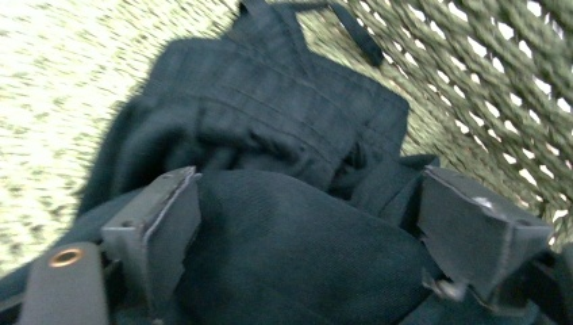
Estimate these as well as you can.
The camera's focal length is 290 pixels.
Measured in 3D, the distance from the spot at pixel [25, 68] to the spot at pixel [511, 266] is 23 cm.
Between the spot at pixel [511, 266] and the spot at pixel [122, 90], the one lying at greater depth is the spot at pixel [122, 90].
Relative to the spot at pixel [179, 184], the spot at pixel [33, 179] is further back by 6 cm.
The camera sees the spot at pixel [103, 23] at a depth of 17 cm.
